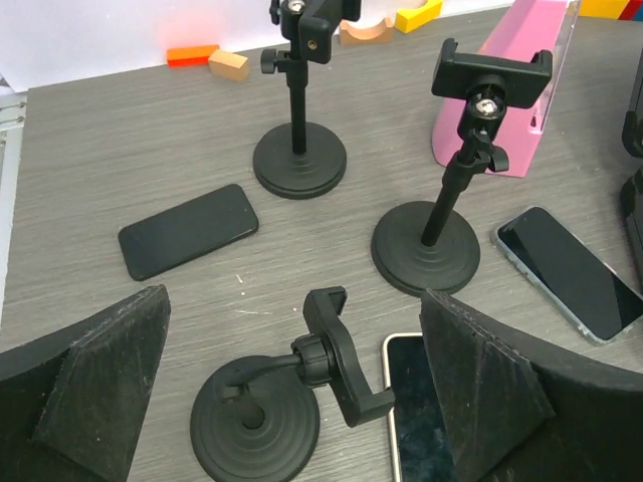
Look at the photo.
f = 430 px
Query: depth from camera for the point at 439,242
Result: Roughly 0.456 meters.
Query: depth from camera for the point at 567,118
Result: Roughly 0.577 meters.
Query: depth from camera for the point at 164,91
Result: Roughly 0.593 meters.
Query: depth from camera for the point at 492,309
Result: Roughly 0.441 meters.
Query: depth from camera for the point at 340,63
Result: Roughly 0.627 meters.
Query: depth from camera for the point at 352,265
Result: Roughly 0.462 meters.
